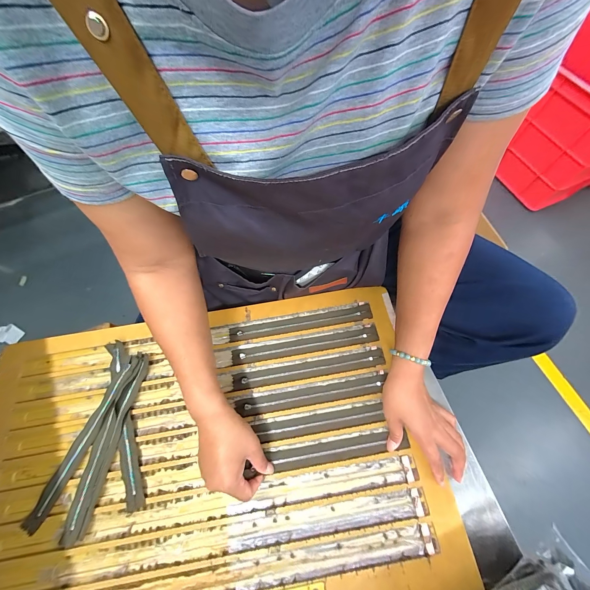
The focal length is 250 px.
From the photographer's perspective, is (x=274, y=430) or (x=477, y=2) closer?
(x=477, y=2)

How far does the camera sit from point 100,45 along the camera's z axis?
141 millimetres

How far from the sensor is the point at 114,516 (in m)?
0.36

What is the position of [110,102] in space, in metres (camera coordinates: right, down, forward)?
(-0.120, -0.125, 0.163)

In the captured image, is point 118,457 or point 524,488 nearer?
point 118,457

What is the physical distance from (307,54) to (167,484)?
527 mm

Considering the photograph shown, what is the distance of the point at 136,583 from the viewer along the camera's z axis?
0.34 m

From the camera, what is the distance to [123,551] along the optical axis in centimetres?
34.8

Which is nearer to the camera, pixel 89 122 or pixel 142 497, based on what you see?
pixel 89 122

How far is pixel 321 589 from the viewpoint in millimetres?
325

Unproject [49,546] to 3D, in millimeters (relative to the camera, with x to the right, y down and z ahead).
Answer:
(-344, 353, 352)

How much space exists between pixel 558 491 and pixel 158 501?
1.41 meters

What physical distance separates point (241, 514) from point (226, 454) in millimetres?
122

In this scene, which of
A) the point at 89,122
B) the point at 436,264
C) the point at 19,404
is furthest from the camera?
the point at 19,404

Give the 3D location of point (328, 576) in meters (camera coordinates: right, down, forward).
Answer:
(0.044, 0.371, 0.331)

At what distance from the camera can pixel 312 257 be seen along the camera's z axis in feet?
1.02

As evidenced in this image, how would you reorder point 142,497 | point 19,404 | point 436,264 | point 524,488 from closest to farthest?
1. point 436,264
2. point 142,497
3. point 19,404
4. point 524,488

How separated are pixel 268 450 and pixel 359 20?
46.9 centimetres

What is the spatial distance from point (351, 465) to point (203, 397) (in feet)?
0.80

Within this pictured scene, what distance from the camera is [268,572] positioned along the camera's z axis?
1.101 ft

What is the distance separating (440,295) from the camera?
33.0cm

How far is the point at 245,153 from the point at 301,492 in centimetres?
43.6

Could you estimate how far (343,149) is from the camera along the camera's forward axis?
197 mm
